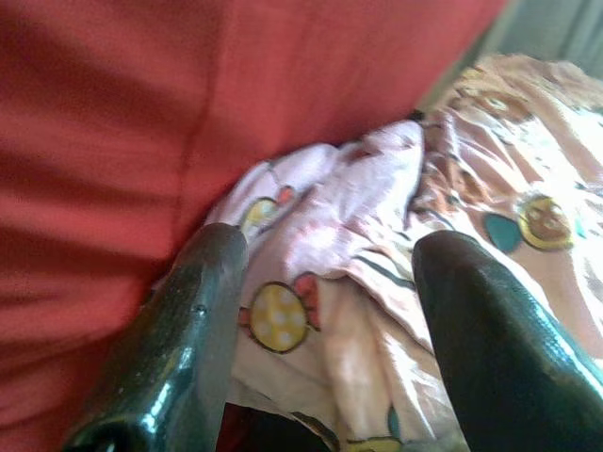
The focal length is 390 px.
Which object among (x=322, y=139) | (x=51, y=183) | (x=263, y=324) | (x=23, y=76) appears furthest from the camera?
(x=322, y=139)

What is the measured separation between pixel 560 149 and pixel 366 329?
0.674 metres

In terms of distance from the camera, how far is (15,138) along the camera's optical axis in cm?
17.3

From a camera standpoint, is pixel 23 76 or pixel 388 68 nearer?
pixel 23 76

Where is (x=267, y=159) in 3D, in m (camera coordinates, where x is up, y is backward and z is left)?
(0.086, -0.483, 0.046)

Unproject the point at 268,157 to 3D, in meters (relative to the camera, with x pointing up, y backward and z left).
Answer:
(0.089, -0.482, 0.043)

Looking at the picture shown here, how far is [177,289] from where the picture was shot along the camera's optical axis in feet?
0.224

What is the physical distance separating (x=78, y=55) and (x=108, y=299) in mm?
228

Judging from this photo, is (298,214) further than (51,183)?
Yes

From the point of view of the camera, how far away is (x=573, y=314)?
39.3cm

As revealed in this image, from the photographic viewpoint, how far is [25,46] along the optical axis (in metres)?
0.149

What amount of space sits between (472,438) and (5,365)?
330 millimetres

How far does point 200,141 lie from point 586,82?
4.271ft

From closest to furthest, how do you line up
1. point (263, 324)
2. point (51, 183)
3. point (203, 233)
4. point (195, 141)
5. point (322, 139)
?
point (203, 233)
point (51, 183)
point (195, 141)
point (263, 324)
point (322, 139)

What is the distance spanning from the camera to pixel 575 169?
28.13 inches

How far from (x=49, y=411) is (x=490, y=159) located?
2.311ft

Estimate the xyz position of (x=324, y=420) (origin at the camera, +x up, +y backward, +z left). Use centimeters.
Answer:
(-19.4, -37.9, -2.2)

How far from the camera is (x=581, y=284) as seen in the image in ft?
1.343

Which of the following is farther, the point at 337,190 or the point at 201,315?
the point at 337,190

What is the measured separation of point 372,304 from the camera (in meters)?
0.365

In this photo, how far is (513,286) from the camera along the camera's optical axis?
68 millimetres

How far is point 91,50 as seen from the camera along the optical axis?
16.9cm

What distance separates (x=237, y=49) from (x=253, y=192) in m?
0.203
